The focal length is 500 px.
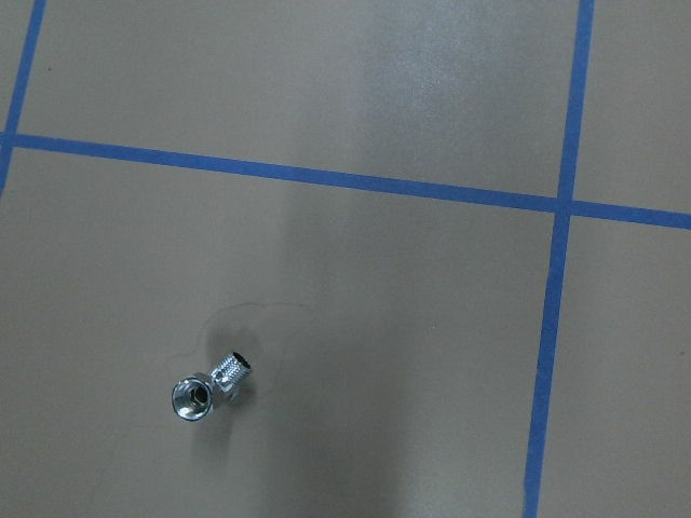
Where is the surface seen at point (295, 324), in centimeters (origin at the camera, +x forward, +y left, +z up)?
(33.8, 3.4, -4.6)

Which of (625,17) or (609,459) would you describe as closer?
(609,459)

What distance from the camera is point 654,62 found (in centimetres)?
33.2

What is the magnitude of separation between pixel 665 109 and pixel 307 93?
0.792 feet

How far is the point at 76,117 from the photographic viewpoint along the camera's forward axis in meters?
0.369

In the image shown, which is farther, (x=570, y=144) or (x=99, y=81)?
(x=99, y=81)

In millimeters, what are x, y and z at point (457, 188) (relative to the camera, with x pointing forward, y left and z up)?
(337, -75, 47)

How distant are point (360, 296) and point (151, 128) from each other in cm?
19.4

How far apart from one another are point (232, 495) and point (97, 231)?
0.207 m

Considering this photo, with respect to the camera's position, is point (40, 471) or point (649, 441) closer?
point (649, 441)

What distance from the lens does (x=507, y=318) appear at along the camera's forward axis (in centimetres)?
32.5

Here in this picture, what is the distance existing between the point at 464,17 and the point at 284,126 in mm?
147

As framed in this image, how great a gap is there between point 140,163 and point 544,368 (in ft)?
1.023

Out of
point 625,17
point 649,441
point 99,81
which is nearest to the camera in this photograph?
point 649,441

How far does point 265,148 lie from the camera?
0.353 metres

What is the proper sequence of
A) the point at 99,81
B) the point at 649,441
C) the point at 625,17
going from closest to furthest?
1. the point at 649,441
2. the point at 625,17
3. the point at 99,81

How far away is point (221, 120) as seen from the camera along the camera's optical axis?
358 millimetres

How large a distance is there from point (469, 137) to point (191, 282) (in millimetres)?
216

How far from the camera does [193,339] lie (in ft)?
1.127

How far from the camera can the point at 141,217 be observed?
1.168ft

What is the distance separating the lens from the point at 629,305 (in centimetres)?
31.9

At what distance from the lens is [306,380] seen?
0.334 m

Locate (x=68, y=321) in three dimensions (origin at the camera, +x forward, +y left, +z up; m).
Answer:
(0.354, 0.197, -0.045)
